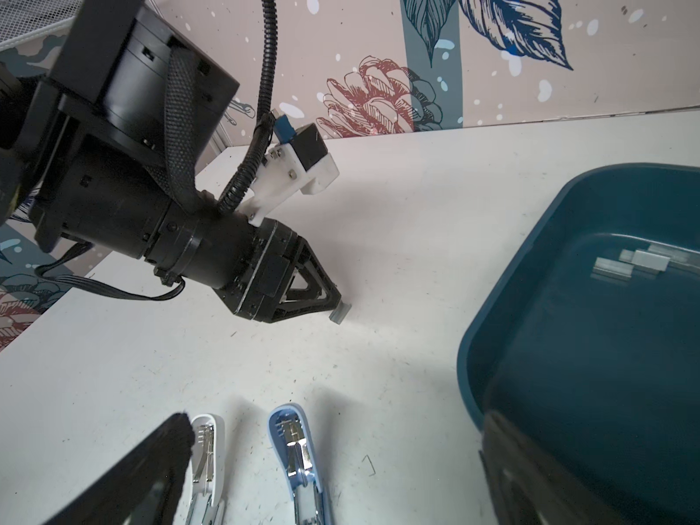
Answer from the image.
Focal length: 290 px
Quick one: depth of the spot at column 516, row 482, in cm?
about 8.0 cm

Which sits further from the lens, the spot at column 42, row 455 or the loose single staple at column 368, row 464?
the spot at column 42, row 455

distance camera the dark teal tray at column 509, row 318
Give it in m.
about 0.228 m

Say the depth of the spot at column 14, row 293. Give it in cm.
about 51.6 cm

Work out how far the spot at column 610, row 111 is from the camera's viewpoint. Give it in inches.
about 16.6 in

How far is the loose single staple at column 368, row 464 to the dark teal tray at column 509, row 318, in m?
about 0.146 m

